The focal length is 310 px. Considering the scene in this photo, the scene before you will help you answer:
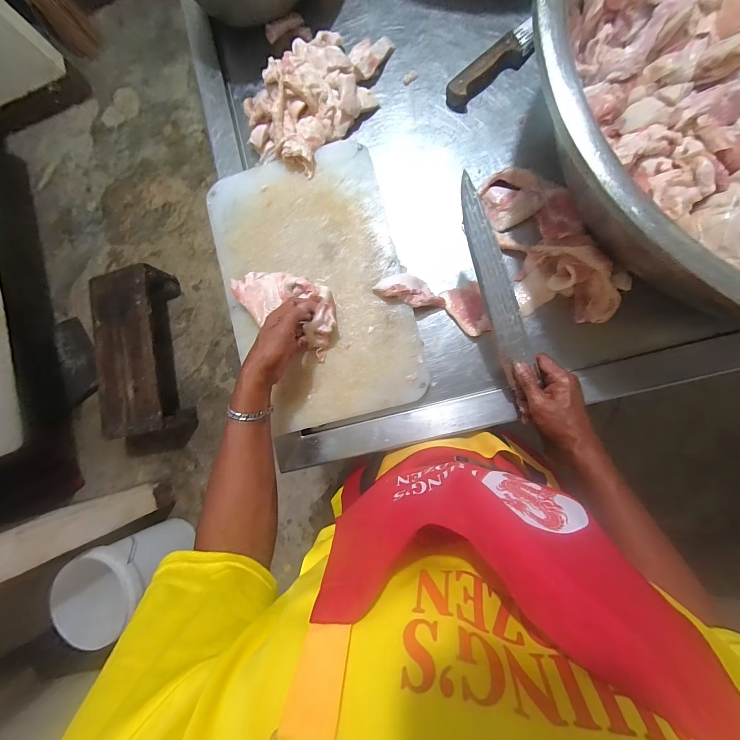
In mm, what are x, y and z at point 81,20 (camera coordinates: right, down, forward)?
(-1422, -1720, 1536)

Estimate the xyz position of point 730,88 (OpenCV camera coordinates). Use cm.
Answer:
(46.3, -36.1, 40.0)

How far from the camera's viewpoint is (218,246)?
1.786ft

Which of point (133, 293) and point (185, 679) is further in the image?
point (133, 293)

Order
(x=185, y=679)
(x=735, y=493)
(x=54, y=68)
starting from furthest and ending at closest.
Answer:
(x=54, y=68) → (x=735, y=493) → (x=185, y=679)

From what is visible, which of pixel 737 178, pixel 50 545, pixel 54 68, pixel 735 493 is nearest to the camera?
pixel 737 178

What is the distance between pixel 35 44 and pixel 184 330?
1393mm

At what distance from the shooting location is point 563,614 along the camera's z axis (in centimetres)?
17.1

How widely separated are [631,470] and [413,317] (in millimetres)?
1291

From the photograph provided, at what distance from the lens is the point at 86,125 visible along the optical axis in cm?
159.4

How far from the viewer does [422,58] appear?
54.5cm

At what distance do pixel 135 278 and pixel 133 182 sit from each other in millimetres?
696

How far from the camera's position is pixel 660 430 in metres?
1.169

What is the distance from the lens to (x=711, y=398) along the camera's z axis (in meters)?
1.072

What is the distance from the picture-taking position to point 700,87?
43.0 cm

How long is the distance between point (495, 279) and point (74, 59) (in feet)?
8.198

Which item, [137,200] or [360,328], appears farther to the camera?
[137,200]

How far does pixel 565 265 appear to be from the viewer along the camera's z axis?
443mm

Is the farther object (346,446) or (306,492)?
(306,492)

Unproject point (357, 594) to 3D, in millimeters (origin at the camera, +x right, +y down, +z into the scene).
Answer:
(-8, 140, 194)

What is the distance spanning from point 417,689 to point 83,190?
2.358 metres

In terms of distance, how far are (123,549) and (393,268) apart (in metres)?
1.362

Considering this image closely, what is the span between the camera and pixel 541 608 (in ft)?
0.560
